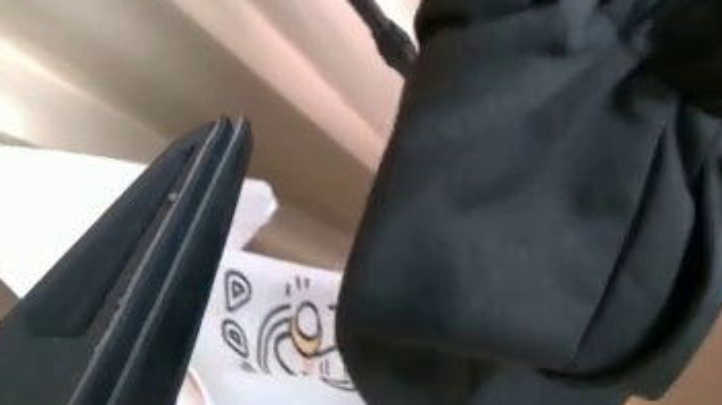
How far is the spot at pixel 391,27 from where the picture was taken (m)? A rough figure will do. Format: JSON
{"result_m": 0.63}
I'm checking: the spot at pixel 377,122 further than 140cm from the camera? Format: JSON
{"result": false}
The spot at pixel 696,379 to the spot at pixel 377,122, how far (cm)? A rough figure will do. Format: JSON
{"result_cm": 74}
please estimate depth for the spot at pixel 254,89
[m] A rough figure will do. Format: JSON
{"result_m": 0.81}
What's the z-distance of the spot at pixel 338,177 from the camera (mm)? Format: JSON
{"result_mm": 1003}
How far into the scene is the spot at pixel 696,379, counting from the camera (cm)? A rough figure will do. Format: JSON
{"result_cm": 116}
